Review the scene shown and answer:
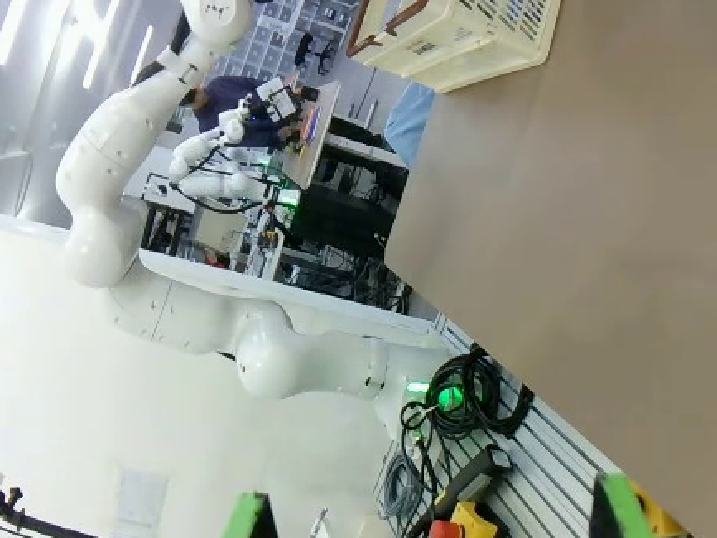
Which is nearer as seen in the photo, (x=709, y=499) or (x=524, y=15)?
(x=709, y=499)

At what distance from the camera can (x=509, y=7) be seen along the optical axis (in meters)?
0.811

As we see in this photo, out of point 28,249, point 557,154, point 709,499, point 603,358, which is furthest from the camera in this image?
point 28,249

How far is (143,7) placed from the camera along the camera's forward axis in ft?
14.410

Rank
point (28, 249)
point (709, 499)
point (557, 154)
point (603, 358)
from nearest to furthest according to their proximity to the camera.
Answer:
point (709, 499), point (603, 358), point (557, 154), point (28, 249)

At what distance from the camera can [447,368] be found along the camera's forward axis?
37.96 inches

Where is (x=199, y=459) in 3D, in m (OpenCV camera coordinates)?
(-0.383, 0.451, 1.356)

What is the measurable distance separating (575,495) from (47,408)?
1163 mm

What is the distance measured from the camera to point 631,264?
592 mm

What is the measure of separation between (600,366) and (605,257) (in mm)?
125

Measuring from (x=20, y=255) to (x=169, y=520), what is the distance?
2.416 ft

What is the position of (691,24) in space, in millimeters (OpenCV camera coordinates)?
(361, -275, 552)

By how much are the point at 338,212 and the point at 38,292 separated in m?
1.574

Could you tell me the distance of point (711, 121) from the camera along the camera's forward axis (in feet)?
1.662

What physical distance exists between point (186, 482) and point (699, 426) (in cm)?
122.0

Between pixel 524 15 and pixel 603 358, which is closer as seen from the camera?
pixel 603 358

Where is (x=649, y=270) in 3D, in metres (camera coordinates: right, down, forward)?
(0.294, -0.002, 0.560)

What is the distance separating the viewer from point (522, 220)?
855 millimetres

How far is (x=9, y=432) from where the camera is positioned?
125.1cm

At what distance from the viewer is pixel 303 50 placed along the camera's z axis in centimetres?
454.0

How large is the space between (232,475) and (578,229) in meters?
1.042

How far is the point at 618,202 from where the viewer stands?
2.092ft

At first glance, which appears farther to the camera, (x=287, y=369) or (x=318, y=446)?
(x=318, y=446)
